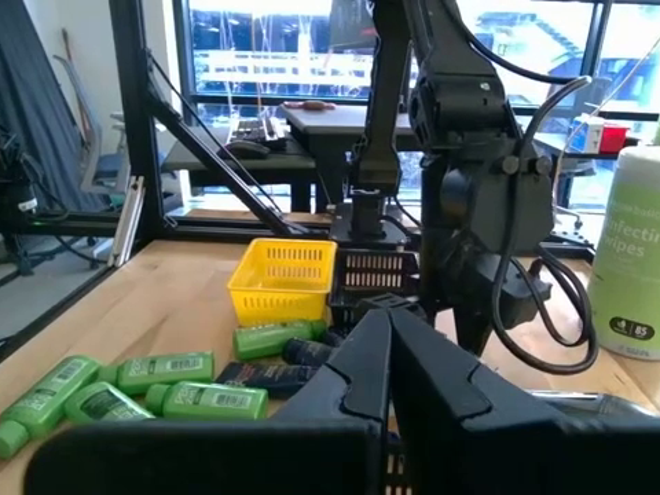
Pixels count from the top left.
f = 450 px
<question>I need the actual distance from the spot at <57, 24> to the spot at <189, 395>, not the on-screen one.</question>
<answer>Roughly 343.3 cm.</answer>
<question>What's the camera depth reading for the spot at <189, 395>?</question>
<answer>Roughly 36.8 cm.</answer>
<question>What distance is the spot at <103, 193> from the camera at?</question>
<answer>Roughly 245.5 cm.</answer>
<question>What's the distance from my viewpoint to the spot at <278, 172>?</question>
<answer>Roughly 105.5 cm.</answer>
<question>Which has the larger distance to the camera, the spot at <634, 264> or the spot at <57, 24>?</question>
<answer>The spot at <57, 24>.</answer>
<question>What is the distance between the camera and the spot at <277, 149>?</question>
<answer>Roughly 113.8 cm.</answer>
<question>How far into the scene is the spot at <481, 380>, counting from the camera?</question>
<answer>Roughly 6.7 cm.</answer>
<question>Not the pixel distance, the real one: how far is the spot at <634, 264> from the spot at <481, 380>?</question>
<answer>Roughly 46.0 cm.</answer>
